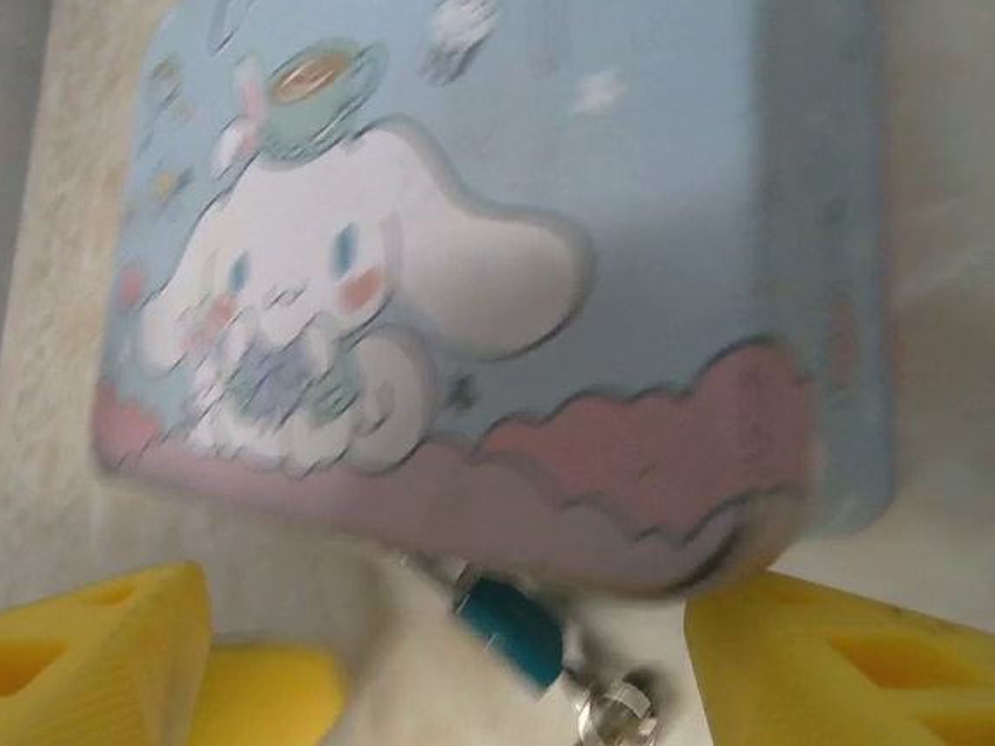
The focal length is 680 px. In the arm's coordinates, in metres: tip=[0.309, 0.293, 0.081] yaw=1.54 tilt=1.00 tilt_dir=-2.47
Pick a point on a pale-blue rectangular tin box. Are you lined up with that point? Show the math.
Pale-blue rectangular tin box: pixel (497, 212)
Going straight down, the gripper lands at: (449, 595)
Error right in the picture: about 0.014 m
Error up in the picture: about 0.050 m
Picture right, in the arm's axes = (cos(yaw), sin(yaw)) = (cos(1.54), sin(1.54)) = (0.031, 1.000)
Picture up, in the arm's axes = (-sin(yaw), cos(yaw)) = (-1.000, 0.031)
Move = error right * picture right + error up * picture up = 0.014 * (0.031, 1.000) + 0.050 * (-1.000, 0.031) = (-0.050, 0.016) m
Target = tip + move = (0.309, 0.293) + (-0.050, 0.016) = (0.259, 0.309) m
Length of the move = sqrt((-0.050)^2 + 0.016^2) = 0.052 m
Lined up (within 0.02 m)? 0.052 >= 0.02, so no
